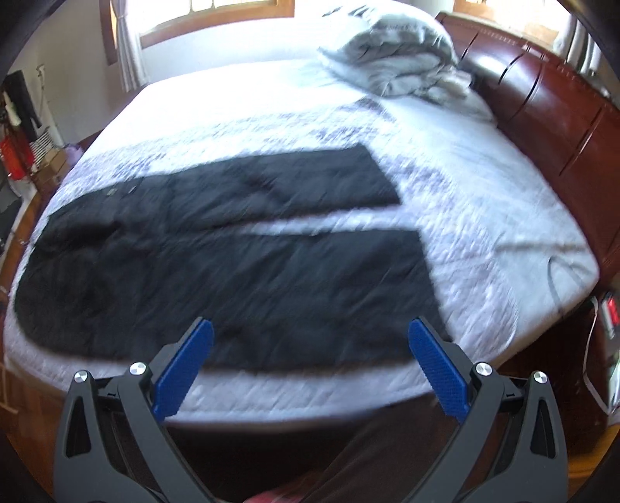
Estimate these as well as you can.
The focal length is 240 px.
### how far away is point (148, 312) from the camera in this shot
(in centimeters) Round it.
27 centimeters

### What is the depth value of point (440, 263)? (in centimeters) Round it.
34 centimeters

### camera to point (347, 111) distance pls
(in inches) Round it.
26 inches

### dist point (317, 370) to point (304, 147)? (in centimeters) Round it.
48 centimeters

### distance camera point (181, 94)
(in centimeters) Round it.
85 centimeters

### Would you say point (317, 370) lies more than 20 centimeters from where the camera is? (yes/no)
Yes

